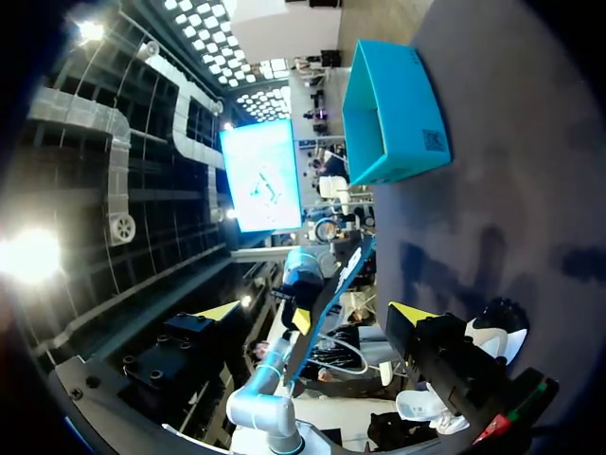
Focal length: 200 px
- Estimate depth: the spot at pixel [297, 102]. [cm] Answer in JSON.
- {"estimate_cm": 613.6}
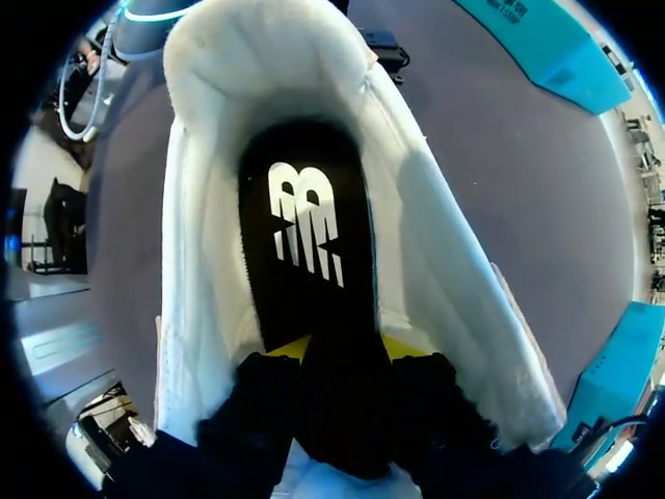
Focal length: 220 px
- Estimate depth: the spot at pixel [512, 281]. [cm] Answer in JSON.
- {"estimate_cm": 13.3}
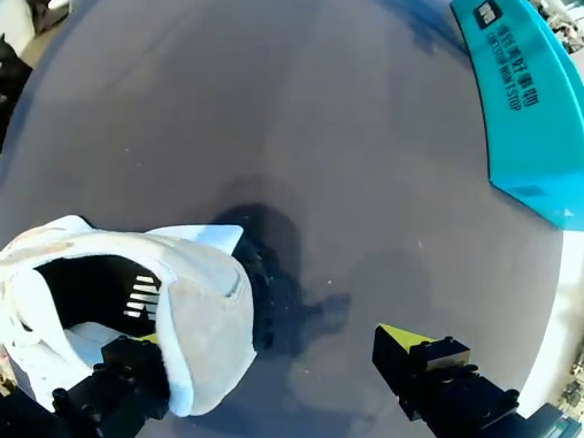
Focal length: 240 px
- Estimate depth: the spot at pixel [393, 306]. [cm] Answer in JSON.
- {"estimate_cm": 18.5}
